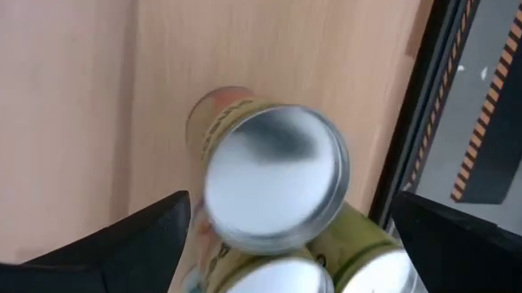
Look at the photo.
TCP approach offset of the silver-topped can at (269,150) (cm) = 2.0
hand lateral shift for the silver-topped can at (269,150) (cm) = 1.0 to the left
